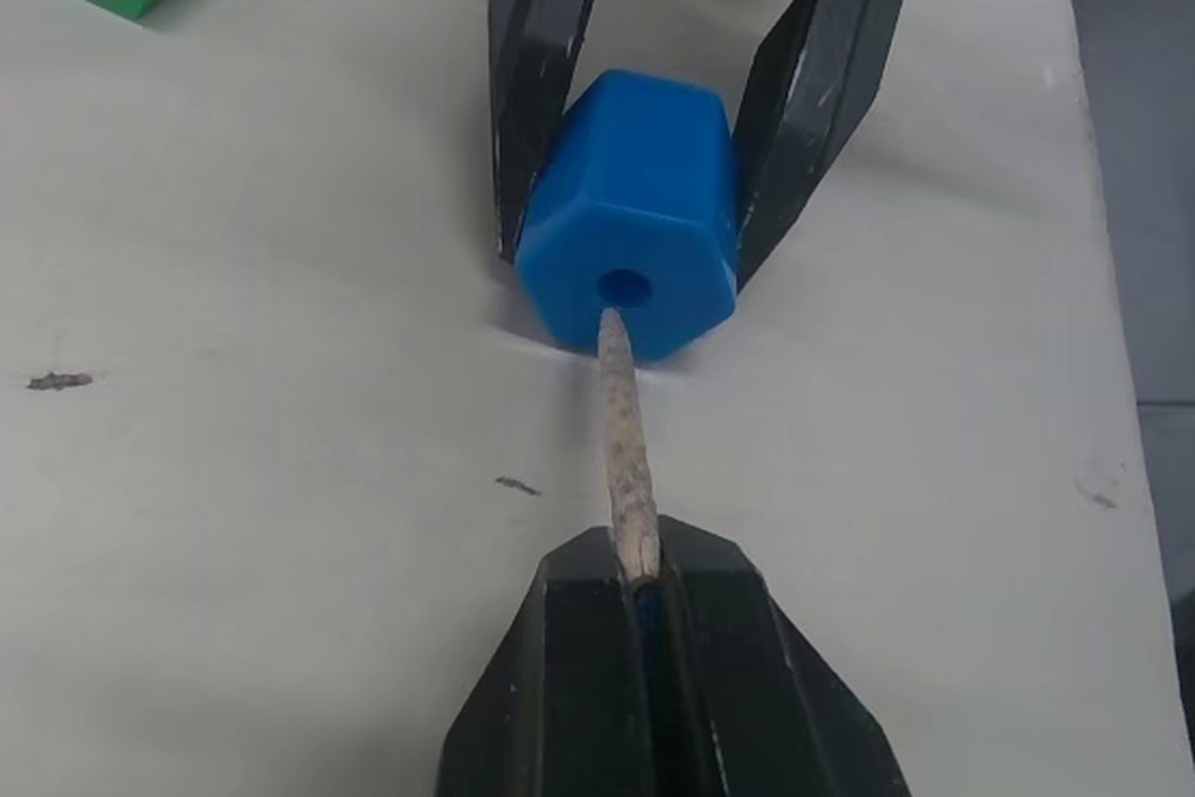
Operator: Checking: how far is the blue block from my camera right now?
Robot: ~11.0 cm.
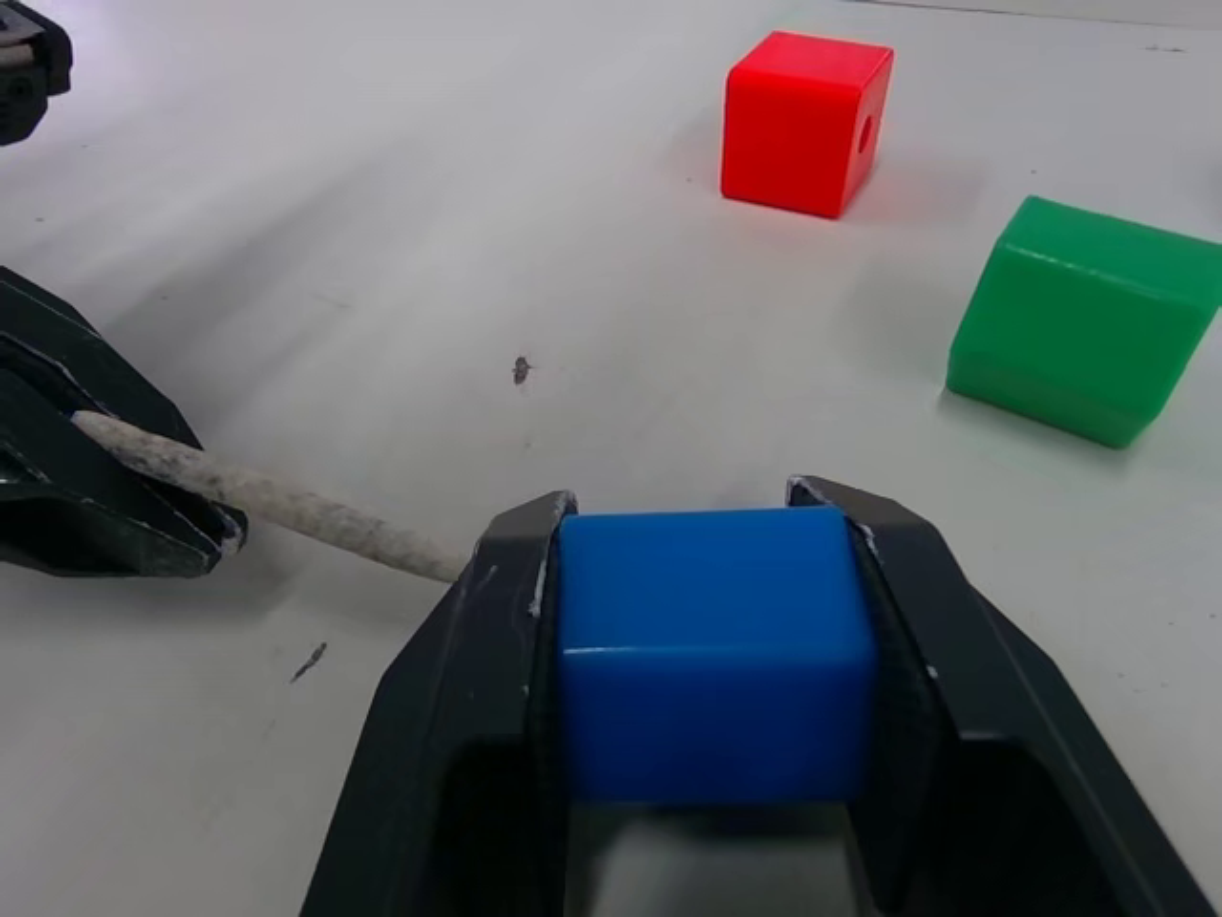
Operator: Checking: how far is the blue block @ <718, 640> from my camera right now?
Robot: ~6.6 cm.
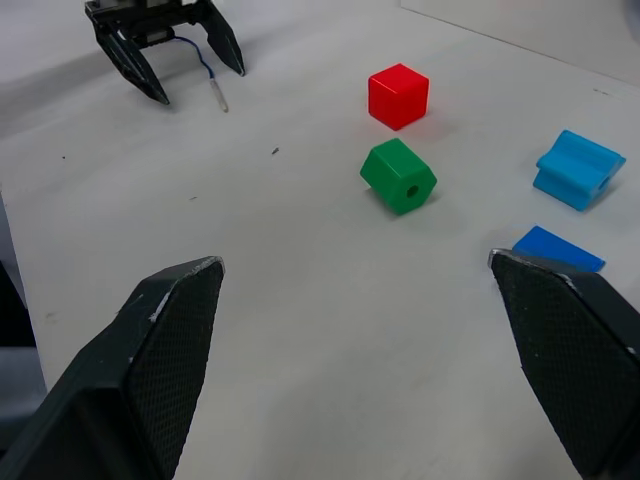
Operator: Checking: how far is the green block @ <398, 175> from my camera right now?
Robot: ~19.5 cm.
